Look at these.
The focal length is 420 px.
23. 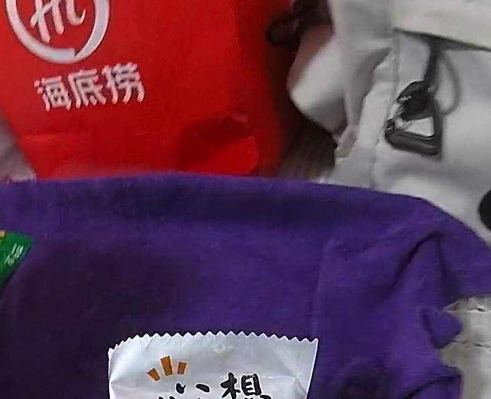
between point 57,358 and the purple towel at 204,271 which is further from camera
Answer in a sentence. The purple towel at 204,271 is further away.
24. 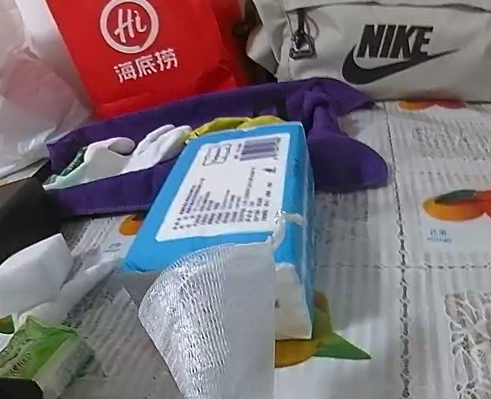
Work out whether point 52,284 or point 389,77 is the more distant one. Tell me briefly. Point 389,77, I'd say.
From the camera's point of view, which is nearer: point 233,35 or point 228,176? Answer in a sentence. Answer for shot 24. Point 228,176 is nearer.
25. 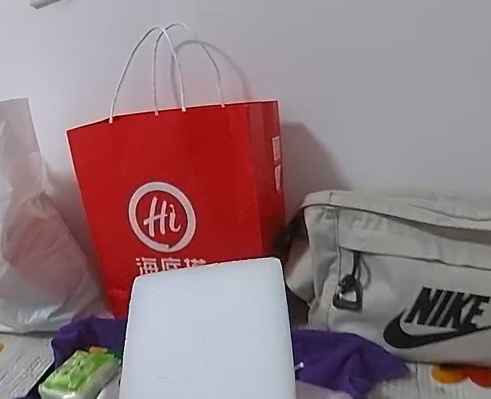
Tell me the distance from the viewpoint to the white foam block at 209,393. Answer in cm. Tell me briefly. About 10.5cm.
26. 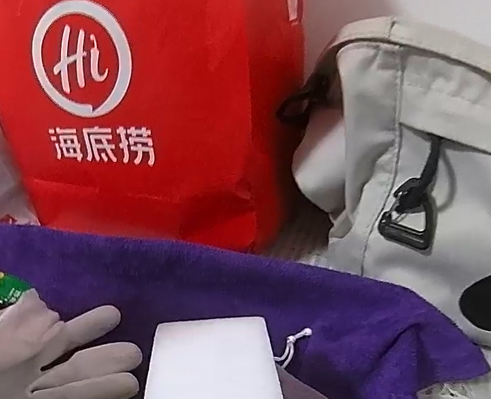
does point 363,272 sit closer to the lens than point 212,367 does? No
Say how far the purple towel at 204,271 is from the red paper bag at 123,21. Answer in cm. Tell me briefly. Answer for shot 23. About 16.0cm apart.
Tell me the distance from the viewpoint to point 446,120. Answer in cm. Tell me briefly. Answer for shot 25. 49.0cm.
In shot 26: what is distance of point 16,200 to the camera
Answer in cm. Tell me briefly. Maybe 36.8cm.
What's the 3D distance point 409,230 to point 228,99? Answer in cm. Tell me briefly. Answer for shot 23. About 12.7cm.
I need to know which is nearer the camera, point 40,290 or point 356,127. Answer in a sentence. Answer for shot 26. Pretty sure it's point 356,127.
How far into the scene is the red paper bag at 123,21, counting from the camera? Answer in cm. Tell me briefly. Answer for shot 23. 22.9cm or so.
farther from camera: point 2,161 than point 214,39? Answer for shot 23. Yes
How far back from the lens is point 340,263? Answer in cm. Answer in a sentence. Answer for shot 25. That's 44.4cm.
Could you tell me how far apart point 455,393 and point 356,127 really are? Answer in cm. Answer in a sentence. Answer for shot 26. That's roughly 16.6cm.
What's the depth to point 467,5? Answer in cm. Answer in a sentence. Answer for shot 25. It's 44.2cm away.
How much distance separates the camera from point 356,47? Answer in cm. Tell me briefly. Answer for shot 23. Looks like 22.2cm.
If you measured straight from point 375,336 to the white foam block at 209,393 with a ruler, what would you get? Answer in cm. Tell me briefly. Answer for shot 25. Looks like 36.1cm.
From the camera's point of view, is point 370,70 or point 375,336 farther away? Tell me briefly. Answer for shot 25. Probably point 370,70.
